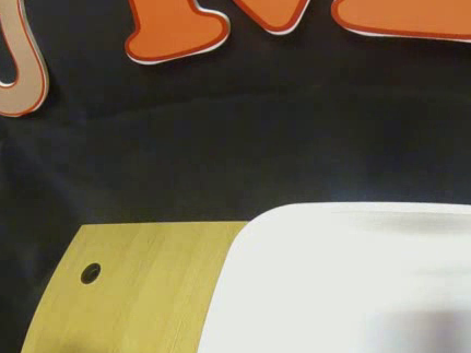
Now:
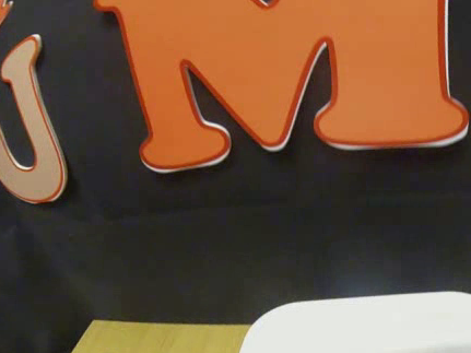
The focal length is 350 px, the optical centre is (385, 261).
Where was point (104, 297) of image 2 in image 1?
[91, 200]
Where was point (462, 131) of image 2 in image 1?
out of view
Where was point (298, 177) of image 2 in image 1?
[308, 64]
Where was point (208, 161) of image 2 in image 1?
[202, 48]
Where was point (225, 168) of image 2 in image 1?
[222, 56]
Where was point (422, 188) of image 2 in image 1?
[451, 87]
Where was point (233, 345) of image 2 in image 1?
[224, 242]
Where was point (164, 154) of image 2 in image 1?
[152, 46]
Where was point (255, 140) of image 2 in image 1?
[259, 24]
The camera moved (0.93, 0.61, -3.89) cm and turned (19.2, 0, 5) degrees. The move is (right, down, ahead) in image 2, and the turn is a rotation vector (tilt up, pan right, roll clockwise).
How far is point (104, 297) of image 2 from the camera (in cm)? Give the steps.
Same point in image 1: (91, 200)
Lens distortion: too large to triangulate
Depth ≈ 50.7 cm
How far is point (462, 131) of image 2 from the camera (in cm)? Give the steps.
Same point in image 1: out of view, so can't triangulate
Depth ≈ 30.4 cm
